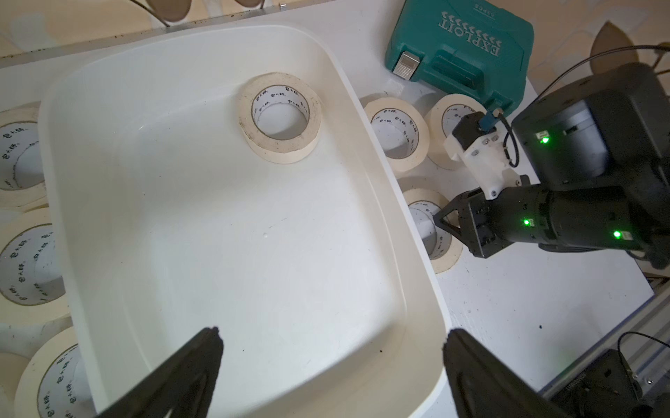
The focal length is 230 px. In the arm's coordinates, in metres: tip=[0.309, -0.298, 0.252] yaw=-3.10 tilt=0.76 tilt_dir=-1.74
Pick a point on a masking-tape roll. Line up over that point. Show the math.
Masking-tape roll: pixel (270, 89)
Where the gripper would land: (300, 296)
Error right in the picture ≈ -0.055 m
Error up in the picture ≈ 0.269 m
Picture right, in the arm's axes = (cos(yaw), sin(yaw)) = (cos(-3.10), sin(-3.10)) = (-0.999, -0.042)
Picture up, in the arm's axes = (-sin(yaw), cos(yaw)) = (0.042, -0.999)
Move = error right · picture right + error up · picture up = -0.055 · (-0.999, -0.042) + 0.269 · (0.042, -0.999) = (0.066, -0.266) m
New position = tip + move = (0.309, -0.298) + (0.066, -0.266) = (0.375, -0.564) m
Distance to move = √(0.066² + (-0.266)²) = 0.274 m
Already lined up (within 0.02 m)? 0.274 ≥ 0.02, so no
